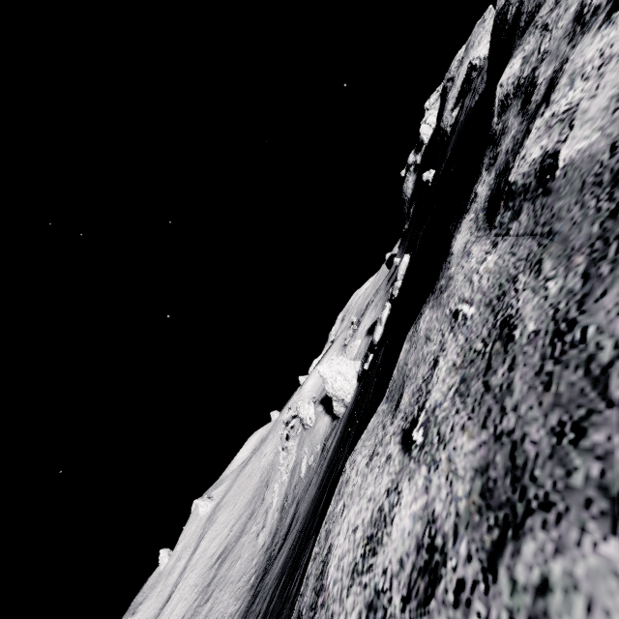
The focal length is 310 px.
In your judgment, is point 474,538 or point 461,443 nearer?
point 474,538

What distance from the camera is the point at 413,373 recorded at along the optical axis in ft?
6.50

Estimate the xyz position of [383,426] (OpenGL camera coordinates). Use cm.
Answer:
(48, -76, -202)

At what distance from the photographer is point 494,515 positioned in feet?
2.86

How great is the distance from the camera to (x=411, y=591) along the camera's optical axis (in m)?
1.05

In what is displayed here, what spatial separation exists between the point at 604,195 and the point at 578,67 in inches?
40.4

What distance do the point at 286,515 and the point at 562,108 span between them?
26.3m

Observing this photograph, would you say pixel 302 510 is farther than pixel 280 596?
Yes

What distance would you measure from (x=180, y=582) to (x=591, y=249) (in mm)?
57696

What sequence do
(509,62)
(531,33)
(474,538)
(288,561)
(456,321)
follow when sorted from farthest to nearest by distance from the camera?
(288,561)
(509,62)
(531,33)
(456,321)
(474,538)

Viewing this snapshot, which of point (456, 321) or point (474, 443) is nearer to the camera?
point (474, 443)

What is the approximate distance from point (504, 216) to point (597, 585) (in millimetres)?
1627

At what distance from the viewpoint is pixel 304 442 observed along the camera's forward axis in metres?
26.0

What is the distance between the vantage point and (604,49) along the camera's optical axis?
55.1 inches

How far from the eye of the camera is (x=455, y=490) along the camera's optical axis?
3.53 feet

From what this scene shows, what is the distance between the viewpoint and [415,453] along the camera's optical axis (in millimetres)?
1443

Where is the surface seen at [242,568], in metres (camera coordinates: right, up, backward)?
(-5.68, -21.85, -26.14)

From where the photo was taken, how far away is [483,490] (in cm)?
96

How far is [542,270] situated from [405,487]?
1.07 metres

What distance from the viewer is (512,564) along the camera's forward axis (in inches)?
29.2

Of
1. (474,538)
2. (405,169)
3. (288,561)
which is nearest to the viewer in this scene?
(474,538)

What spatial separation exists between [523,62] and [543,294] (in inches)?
95.4

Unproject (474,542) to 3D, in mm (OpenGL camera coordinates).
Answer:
(476, -671, -893)
